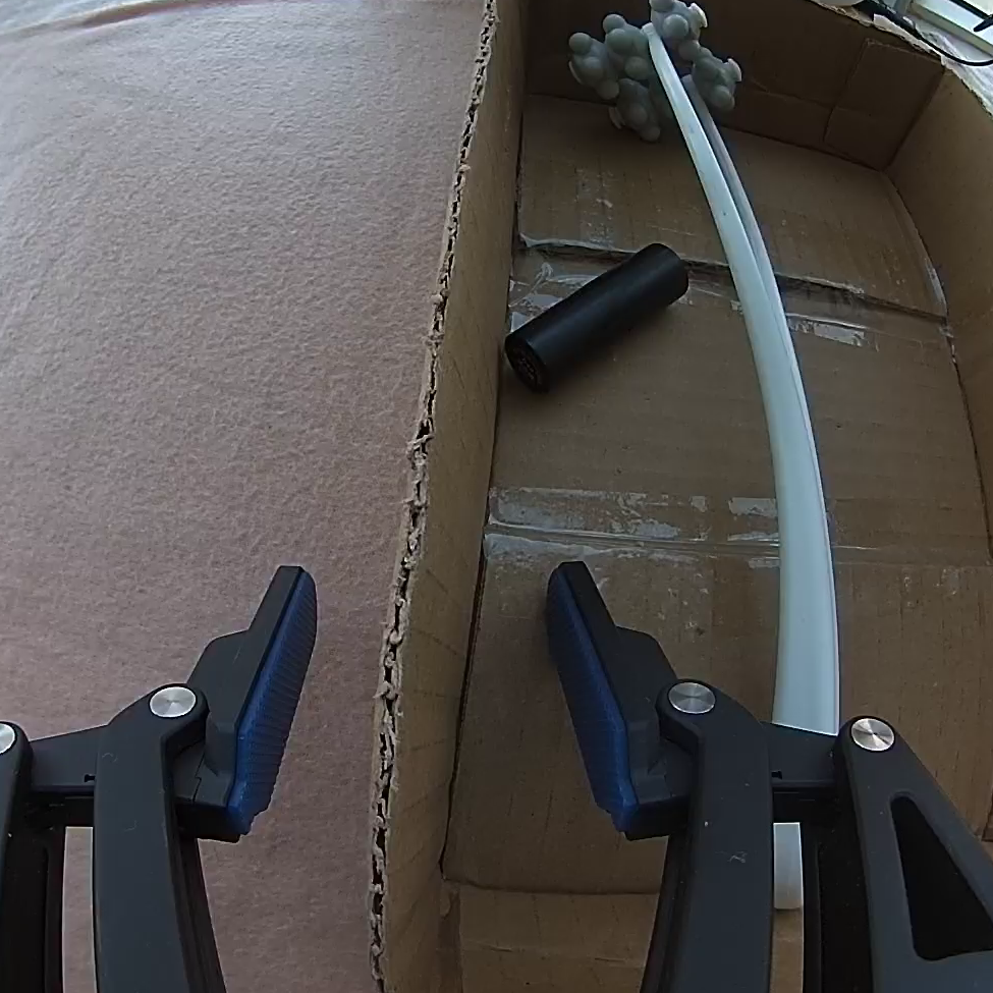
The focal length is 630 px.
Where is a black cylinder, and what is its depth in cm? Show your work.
Pixel: (593, 317)
Opposite edges: (579, 287), (616, 342)
Apparent size = √((616 - 579)² + (342 - 287)²) = 66 px
True size ≈ 1.6 cm
Depth = focal length × true size / apparent size = 630 × 1.6 / 66 = 15.3 cm
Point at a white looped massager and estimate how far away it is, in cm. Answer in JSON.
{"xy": [761, 312], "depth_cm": 11.6}
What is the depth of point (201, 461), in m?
0.15
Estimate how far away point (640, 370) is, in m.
0.15
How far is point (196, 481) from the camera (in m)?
0.14
